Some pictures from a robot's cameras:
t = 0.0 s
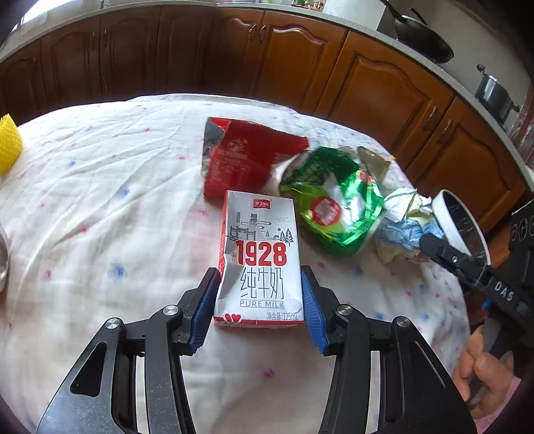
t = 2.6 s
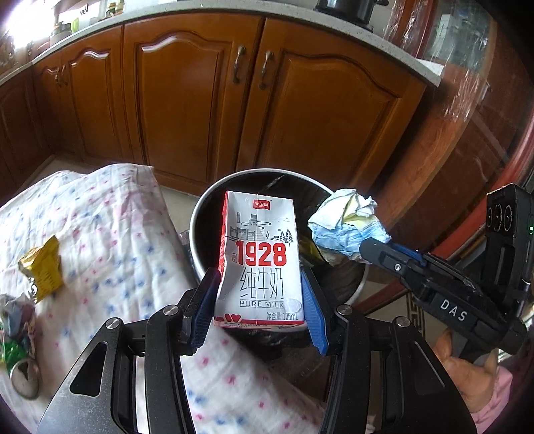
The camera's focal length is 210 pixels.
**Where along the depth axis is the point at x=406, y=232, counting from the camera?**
approximately 49 centimetres

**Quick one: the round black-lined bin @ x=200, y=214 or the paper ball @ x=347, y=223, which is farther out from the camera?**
the round black-lined bin

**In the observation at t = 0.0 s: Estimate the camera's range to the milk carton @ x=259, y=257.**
approximately 11 centimetres

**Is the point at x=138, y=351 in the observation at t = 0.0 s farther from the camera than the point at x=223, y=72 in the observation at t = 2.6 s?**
no

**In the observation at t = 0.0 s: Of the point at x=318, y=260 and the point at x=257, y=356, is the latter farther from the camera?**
no

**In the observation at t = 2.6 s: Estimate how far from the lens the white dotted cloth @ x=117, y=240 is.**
approximately 18 centimetres

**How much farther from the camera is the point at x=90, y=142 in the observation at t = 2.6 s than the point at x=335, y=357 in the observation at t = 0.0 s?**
58 centimetres

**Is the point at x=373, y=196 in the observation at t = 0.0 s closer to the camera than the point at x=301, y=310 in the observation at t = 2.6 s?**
no

